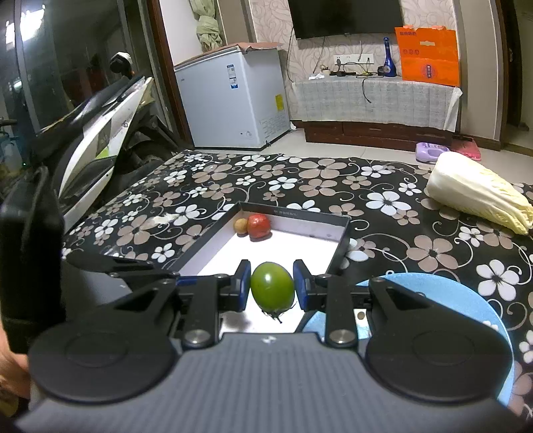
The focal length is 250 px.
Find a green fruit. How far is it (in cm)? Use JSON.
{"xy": [270, 283], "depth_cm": 12.5}
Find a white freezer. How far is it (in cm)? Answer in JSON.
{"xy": [232, 92], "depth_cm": 176.0}
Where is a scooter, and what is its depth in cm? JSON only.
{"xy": [110, 142], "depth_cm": 96.7}
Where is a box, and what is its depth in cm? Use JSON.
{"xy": [428, 51], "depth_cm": 106.4}
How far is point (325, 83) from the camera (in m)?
1.56
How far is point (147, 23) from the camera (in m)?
1.66
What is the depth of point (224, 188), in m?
0.52
